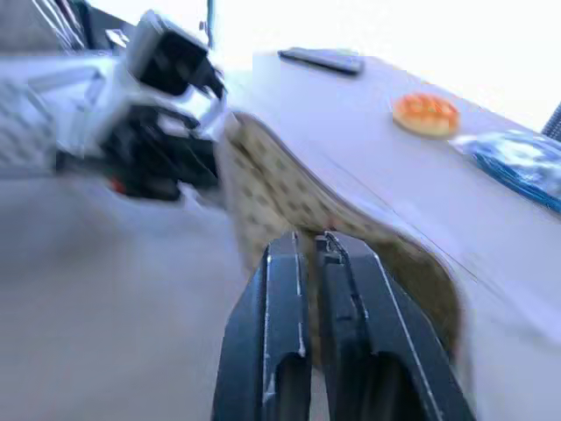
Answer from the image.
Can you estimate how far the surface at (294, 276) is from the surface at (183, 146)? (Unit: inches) Approx. 6 in.
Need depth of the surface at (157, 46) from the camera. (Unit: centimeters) Approx. 21 cm.
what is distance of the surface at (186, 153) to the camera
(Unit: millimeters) Approx. 209 mm.
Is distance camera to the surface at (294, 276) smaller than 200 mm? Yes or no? Yes.
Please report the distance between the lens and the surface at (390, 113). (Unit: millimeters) Approx. 553 mm.
